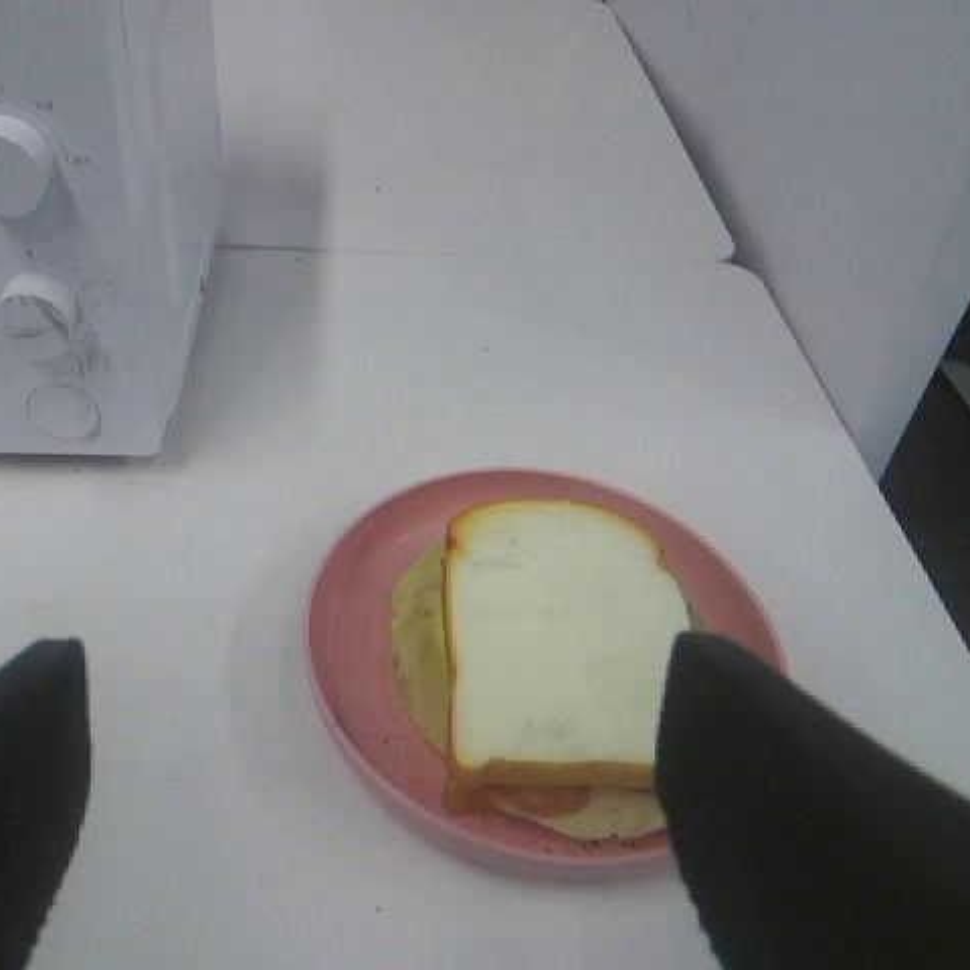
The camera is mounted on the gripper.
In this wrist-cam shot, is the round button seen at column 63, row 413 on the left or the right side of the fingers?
left
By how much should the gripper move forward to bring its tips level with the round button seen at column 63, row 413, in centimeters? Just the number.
39.2
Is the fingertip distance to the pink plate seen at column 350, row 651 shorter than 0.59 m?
yes
